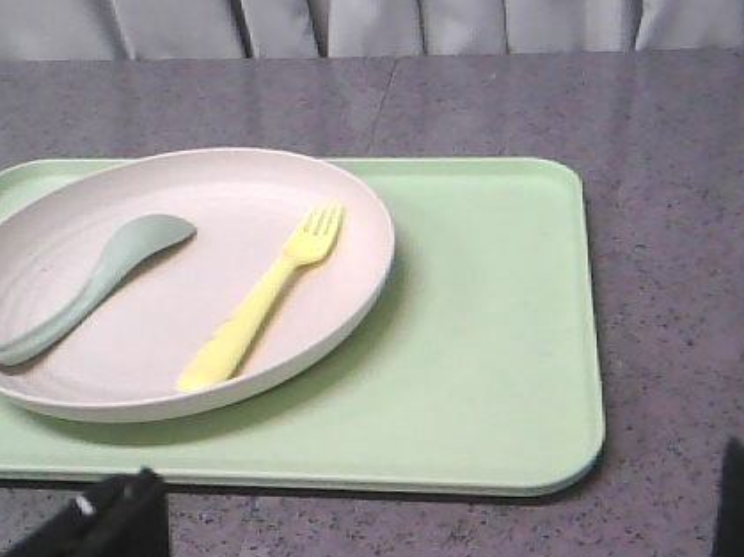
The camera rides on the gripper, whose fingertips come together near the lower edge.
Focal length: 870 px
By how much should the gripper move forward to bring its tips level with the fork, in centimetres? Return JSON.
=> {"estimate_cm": 27.5}
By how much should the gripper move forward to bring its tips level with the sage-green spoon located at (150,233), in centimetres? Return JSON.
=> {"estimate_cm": 36.5}
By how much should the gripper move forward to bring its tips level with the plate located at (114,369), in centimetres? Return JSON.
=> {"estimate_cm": 27.8}
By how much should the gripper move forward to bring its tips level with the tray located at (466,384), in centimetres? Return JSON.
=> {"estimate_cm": 26.0}
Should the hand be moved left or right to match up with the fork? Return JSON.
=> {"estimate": "left"}
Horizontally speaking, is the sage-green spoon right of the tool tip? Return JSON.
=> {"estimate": false}
